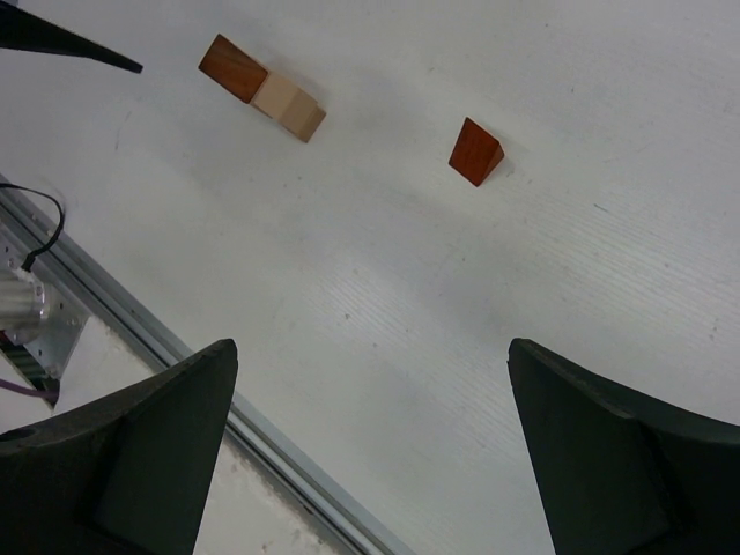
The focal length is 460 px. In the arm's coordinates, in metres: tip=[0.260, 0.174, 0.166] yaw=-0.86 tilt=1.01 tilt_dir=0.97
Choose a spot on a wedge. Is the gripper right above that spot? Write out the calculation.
Wedge: at (474, 152)
Where the gripper would land: (478, 330)
Offset right in the image ~ 0.003 m
Offset up in the image ~ 0.119 m
Image right, in the arm's axes = (cos(yaw), sin(yaw)) = (cos(-0.86), sin(-0.86)) = (0.652, -0.758)
Image up, in the arm's axes = (-sin(yaw), cos(yaw)) = (0.758, 0.652)
Move = offset right * image right + offset up * image up = 0.003 * (0.652, -0.758) + 0.119 * (0.758, 0.652) = (0.092, 0.075) m
Goal = tip + move = (0.260, 0.174) + (0.092, 0.075) = (0.352, 0.249) m
Length of the move = sqrt(0.092**2 + 0.075**2) = 0.119 m
Lined up (within 0.02 m)? 0.119 >= 0.02, so no
